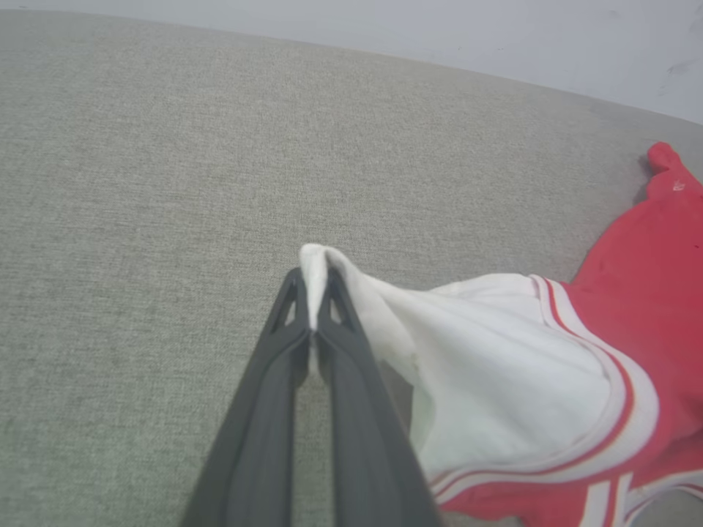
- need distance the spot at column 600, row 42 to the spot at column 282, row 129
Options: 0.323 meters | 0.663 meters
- 0.663 meters
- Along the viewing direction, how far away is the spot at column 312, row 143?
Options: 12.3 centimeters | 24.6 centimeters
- 24.6 centimeters
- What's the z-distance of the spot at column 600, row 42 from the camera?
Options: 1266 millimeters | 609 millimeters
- 609 millimeters
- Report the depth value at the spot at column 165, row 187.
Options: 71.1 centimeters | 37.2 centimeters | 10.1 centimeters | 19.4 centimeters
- 19.4 centimeters
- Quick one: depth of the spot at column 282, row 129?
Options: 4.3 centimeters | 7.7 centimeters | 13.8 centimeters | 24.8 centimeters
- 24.8 centimeters
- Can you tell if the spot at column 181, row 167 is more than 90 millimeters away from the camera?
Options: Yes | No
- Yes
